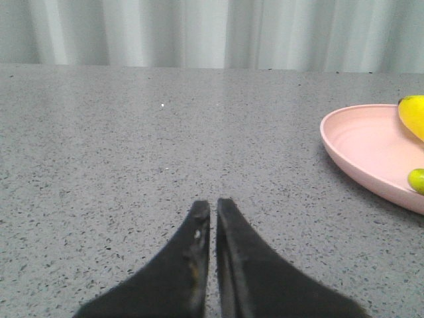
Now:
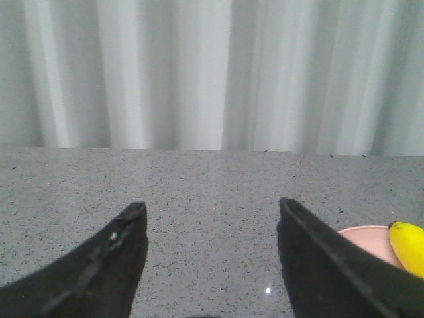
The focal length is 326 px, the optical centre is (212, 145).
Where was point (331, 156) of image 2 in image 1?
[337, 72]
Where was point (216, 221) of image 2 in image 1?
[220, 114]
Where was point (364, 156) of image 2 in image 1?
[370, 72]
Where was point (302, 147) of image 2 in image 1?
[308, 65]
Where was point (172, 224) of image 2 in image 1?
[175, 115]
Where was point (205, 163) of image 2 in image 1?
[207, 78]
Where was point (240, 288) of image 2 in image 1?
[246, 155]
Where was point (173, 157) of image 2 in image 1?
[175, 74]
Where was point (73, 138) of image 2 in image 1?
[71, 57]
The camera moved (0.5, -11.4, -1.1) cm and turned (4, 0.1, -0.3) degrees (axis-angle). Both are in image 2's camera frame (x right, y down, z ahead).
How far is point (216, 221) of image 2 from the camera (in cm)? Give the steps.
Match in image 1: (220, 114)
Lens distortion: small
Corrected for the turn = (220, 114) rotated by (-4, -0.1, 0.3) degrees = (220, 137)
Disparity in y = 137 - 221 = -84 px
Pixels from centre = 137 - 145 = -8 px
Depth = (focal length * move down - pixels from centre * move ahead) / disparity = (326 * (-11.4) - (-8) * (-1.1)) / (-84) = (-3716.4 - 8.8) / (-84) = -3725.2 / (-84) = 44.3 cm
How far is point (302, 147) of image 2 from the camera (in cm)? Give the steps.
Match in image 1: (308, 65)
Lens distortion: small
Corrected for the turn = (308, 65) rotated by (-4, -0.1, 0.3) degrees = (306, 89)
Disparity in y = 89 - 147 = -58 px
Pixels from centre = 89 - 145 = -56 px
Depth = (focal length * move down - pixels from centre * move ahead) / disparity = (326 * (-11.4) - (-56) * (-1.1)) / (-58) = (-3716.4 - 61.6) / (-58) = -3778 / (-58) = 65.1 cm
